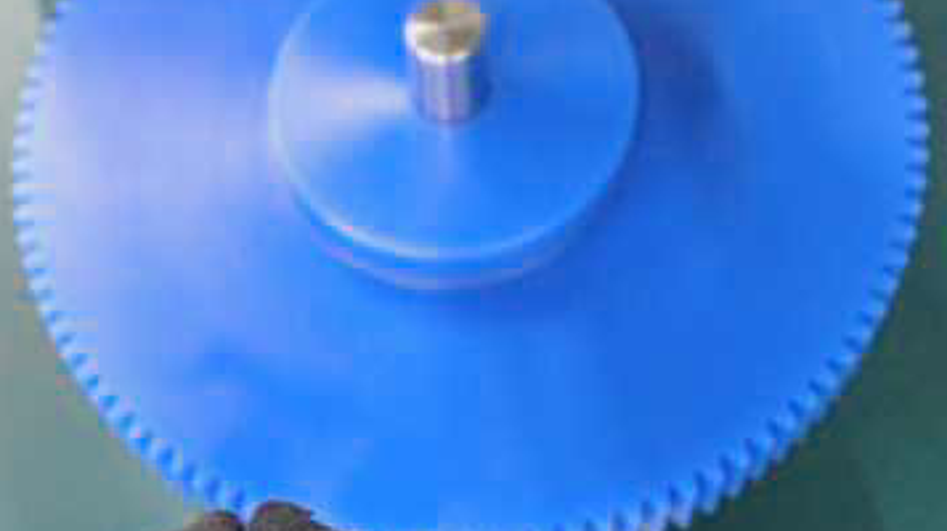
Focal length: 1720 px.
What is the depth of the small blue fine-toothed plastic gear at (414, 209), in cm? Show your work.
Real span ≈ 14.5 cm
Edges: (17, 209), (919, 209)
Span in pixels = 919 - 17 = 902 px
Distance = focal length · real span / span in pixels = 1720 · 14.5 / 902 = 27.6 cm
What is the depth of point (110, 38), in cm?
29.5
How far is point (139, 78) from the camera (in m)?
0.292
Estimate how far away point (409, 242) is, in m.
0.268
